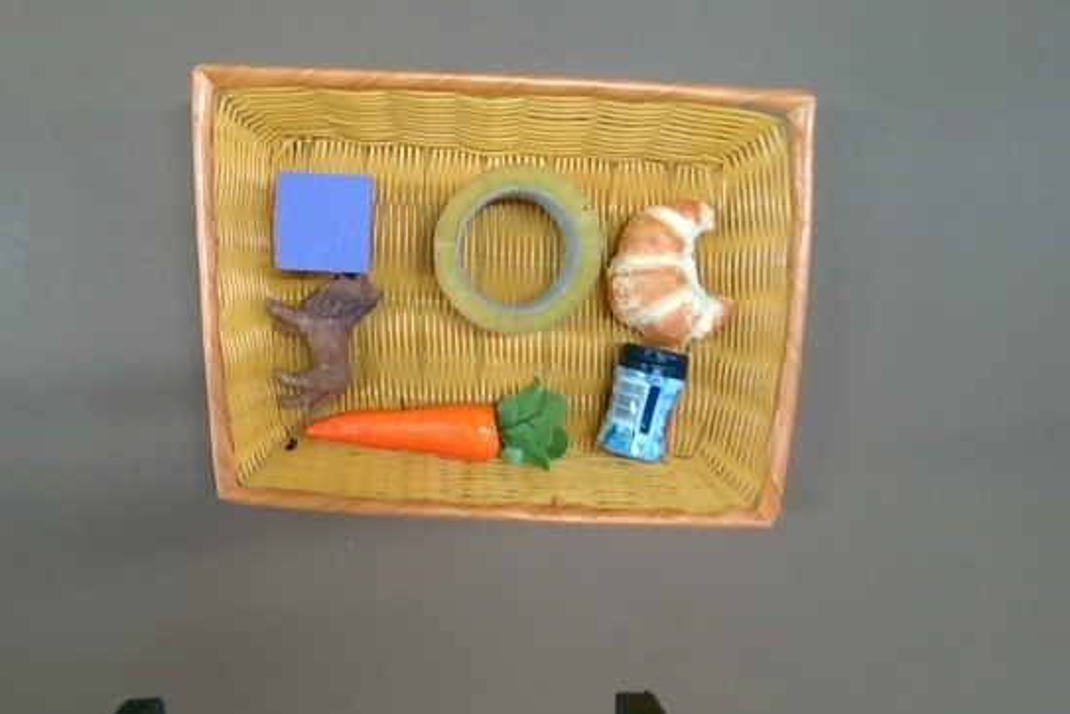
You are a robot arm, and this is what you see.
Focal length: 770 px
How far is the yellow basket at (499,81) to the tape at (450,249)?
(a) 5 cm (b) 22 cm (c) 11 cm (d) 3 cm
Answer: c
How wide does the hand have to open to take the tape?
(a) 11 cm (b) 5 cm
Answer: a
I want to know how far the tape is from the camera.
(a) 51 cm (b) 87 cm (c) 30 cm
Answer: a
Say the depth of the yellow basket.
(a) 22 cm (b) 10 cm (c) 47 cm (d) 100 cm
Answer: c
